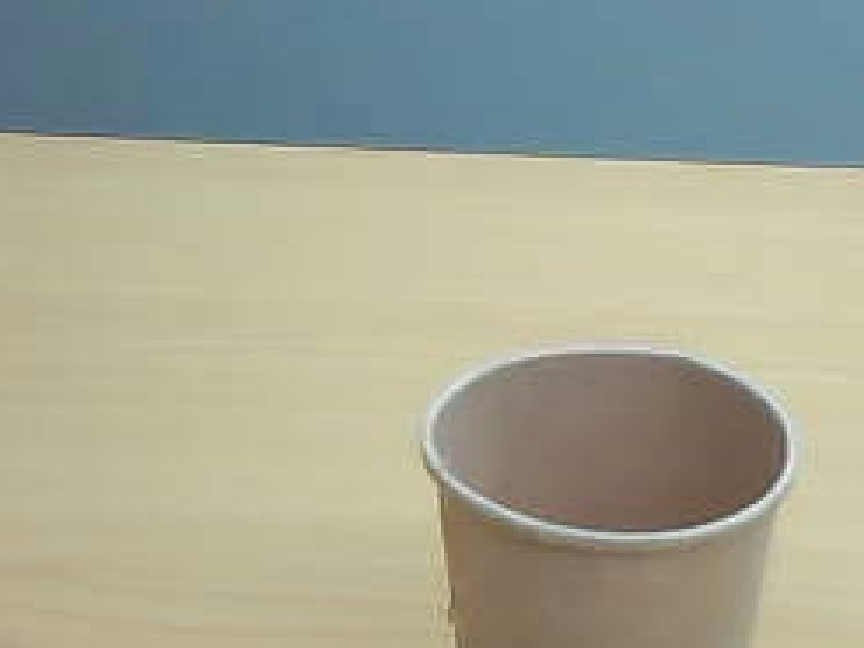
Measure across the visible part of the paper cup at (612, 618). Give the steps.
Real span: about 5.7 cm
Edges: (452, 618), (753, 618)
Span in the image = 753 - 452 = 301 px
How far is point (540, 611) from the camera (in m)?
0.286
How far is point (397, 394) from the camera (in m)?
0.515
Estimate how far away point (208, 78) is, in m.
0.725
